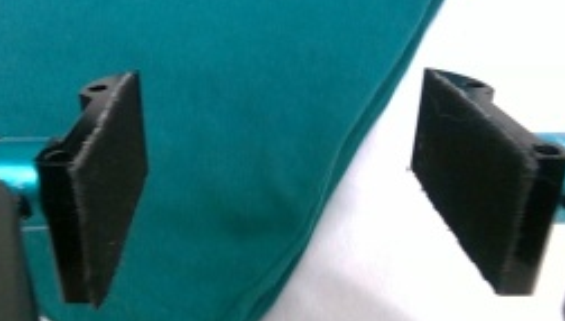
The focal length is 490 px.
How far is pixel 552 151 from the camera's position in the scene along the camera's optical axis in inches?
3.16

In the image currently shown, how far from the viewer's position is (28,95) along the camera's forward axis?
0.192 m

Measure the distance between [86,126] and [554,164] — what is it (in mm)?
77

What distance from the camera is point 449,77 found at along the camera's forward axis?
0.339 feet

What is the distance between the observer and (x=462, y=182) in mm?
97

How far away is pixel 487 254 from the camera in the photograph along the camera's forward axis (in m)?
0.091

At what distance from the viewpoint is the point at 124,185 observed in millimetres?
97

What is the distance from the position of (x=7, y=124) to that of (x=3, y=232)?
0.490 feet

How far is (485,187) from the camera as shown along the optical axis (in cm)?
9.0

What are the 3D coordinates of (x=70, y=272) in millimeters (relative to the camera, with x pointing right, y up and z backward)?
(-36, -19, -80)

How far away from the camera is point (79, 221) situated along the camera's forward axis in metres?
0.077

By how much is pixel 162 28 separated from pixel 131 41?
0.046 ft

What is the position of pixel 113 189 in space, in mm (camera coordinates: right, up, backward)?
(-32, -5, -90)

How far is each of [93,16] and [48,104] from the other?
0.141 feet

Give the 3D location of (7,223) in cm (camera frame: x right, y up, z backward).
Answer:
(-3.7, -0.9, -6.3)

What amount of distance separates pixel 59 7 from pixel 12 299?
0.616 feet

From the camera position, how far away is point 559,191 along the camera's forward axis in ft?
0.262
